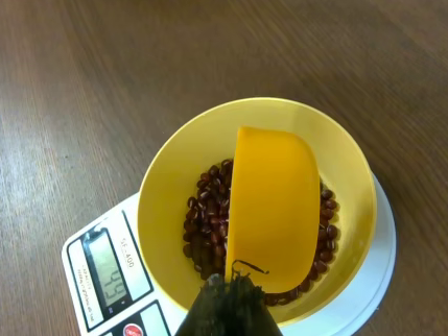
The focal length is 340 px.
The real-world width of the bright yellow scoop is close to 34 mm.
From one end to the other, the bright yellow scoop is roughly 60 mm.
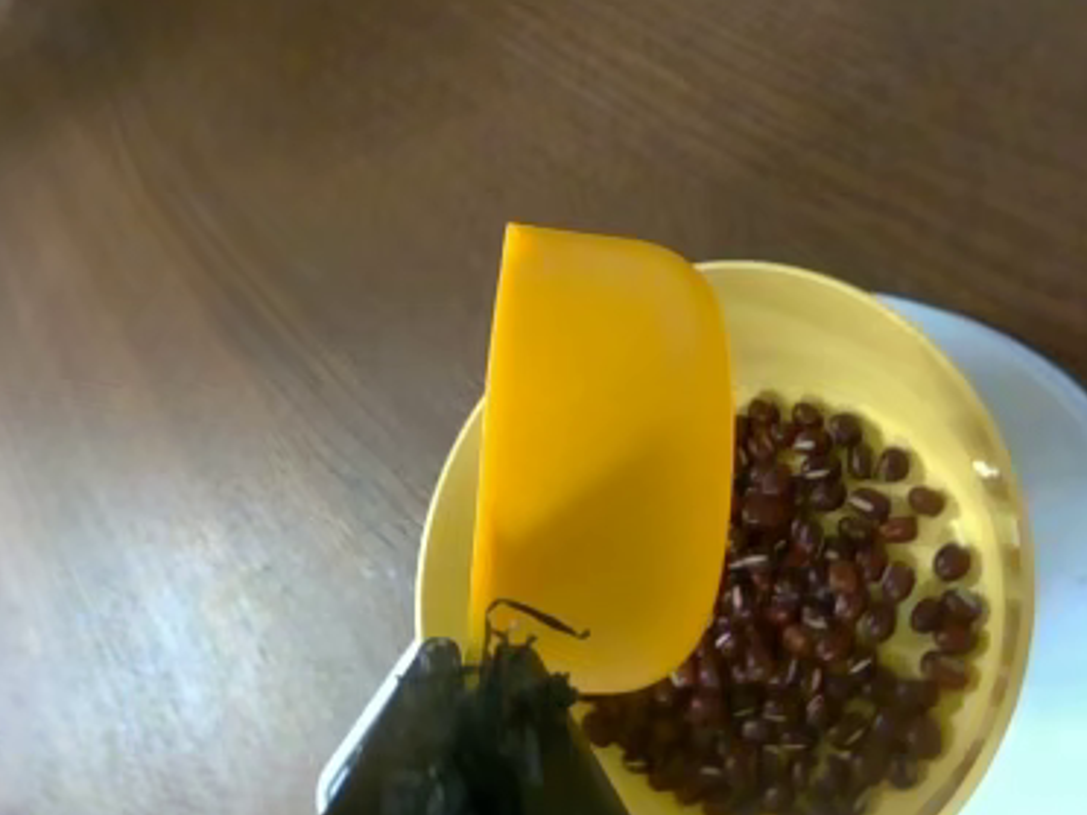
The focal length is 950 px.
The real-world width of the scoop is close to 33 mm.
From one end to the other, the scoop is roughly 60 mm.
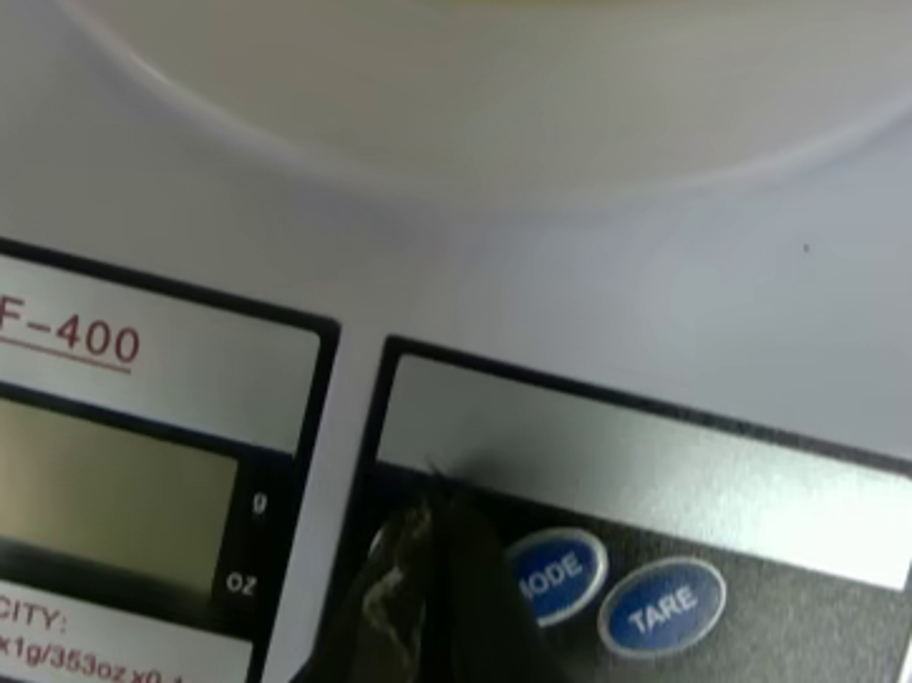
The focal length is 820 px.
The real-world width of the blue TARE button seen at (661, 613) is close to 11 mm.
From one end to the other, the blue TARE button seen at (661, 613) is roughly 16 mm.
